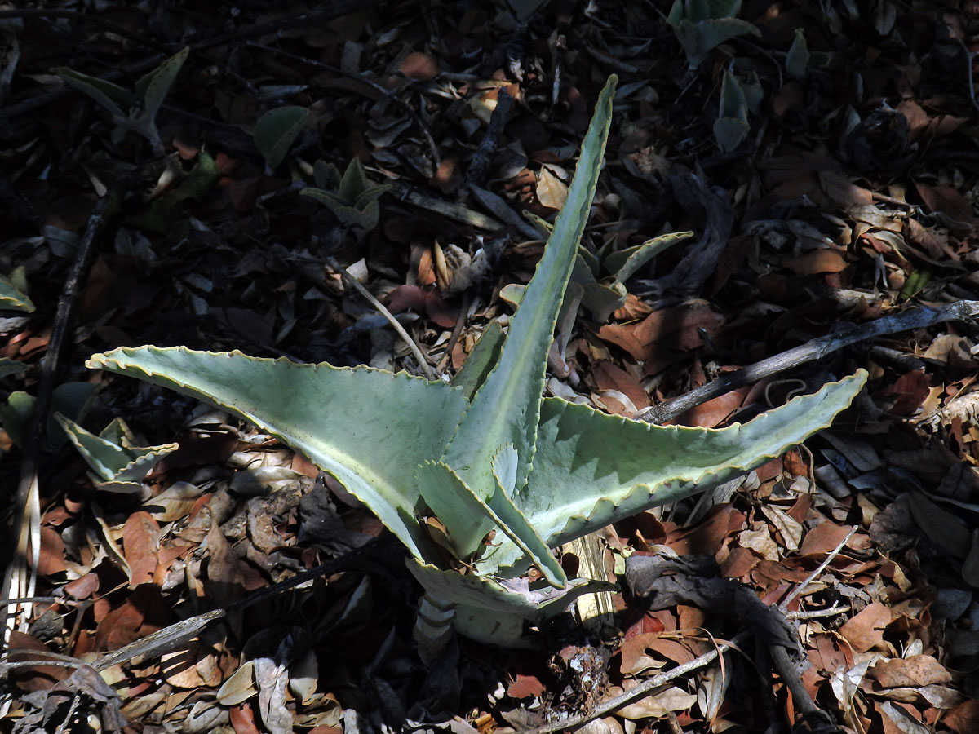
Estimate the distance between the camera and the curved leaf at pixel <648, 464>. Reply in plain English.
24.9 in or so.

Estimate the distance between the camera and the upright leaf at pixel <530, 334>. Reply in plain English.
24.6 in or so.

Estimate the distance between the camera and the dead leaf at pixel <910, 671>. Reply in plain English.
31.1 in or so.

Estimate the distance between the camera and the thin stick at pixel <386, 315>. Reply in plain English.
36.0 in or so.

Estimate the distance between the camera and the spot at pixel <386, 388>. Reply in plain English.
25.2 in or so.

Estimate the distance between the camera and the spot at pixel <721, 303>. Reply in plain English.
38.4 in or so.

